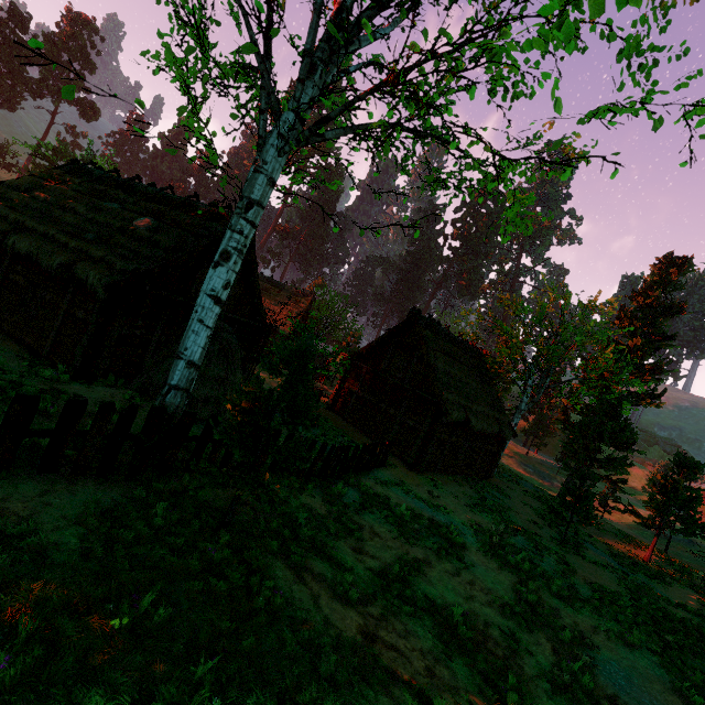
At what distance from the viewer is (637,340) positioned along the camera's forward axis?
29.5 m

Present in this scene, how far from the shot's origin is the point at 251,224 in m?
7.52

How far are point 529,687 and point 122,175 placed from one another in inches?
3286

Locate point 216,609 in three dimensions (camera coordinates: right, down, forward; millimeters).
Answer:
(-1762, 3332, 4566)

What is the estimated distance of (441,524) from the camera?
482 inches

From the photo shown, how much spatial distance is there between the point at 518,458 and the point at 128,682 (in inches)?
1894

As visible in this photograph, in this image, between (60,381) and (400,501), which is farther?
(400,501)

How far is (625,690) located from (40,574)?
11.0 meters

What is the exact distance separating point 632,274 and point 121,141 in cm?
10567

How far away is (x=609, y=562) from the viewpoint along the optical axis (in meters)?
16.2

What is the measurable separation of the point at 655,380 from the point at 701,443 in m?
65.5

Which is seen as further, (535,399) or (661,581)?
(535,399)

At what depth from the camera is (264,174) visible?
7430 millimetres

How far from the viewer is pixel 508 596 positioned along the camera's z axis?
953cm

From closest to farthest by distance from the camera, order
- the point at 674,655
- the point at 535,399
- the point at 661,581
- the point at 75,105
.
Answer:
the point at 674,655 < the point at 661,581 < the point at 535,399 < the point at 75,105

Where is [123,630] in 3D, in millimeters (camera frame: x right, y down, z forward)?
(-2409, 2931, 3715)

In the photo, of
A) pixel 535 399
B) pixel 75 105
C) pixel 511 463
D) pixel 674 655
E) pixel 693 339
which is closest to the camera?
pixel 674 655

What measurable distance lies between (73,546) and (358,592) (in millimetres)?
4867

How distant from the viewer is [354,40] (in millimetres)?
7867

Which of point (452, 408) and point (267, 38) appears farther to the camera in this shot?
point (452, 408)

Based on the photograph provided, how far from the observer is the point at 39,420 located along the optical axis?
23.2 ft

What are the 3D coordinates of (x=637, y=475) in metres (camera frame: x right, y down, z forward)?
(42.99, 18.54, 53.22)

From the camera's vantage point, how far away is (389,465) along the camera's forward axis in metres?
16.7
